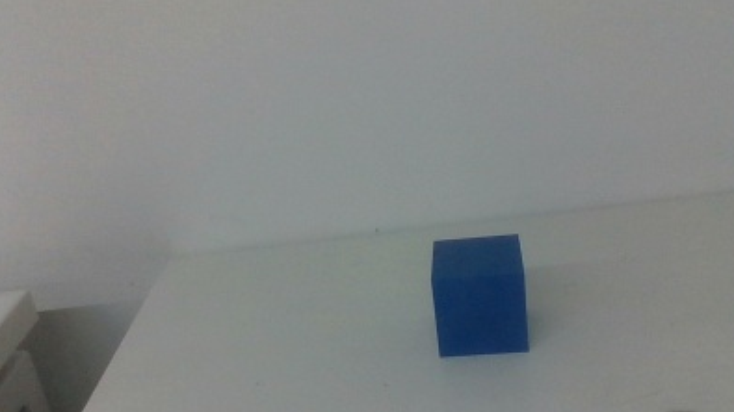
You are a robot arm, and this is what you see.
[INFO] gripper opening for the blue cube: 0.05 m
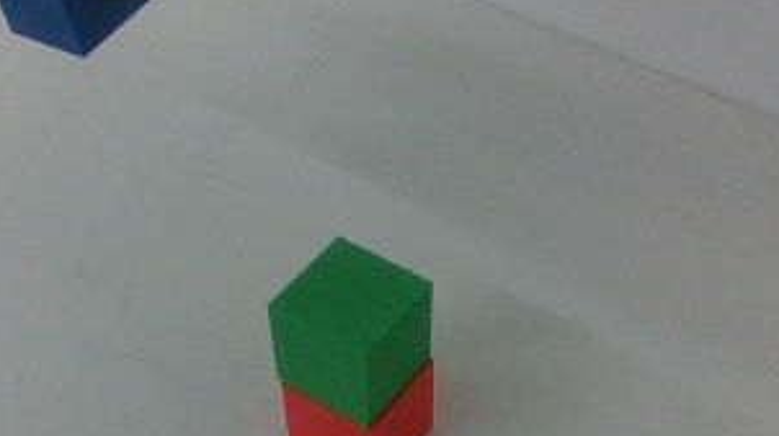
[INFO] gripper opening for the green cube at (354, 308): 0.07 m
